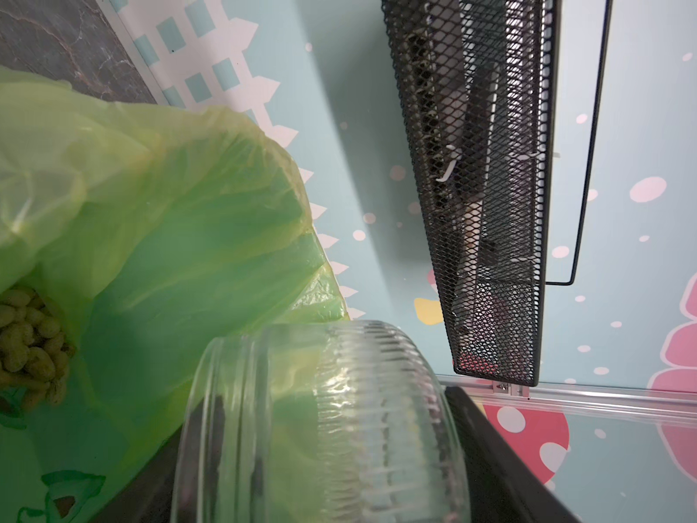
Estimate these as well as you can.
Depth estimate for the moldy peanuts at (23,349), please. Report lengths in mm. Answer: 174 millimeters.
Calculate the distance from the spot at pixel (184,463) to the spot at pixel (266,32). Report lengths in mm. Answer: 409 millimeters.
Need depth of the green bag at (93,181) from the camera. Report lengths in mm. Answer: 73 millimeters.
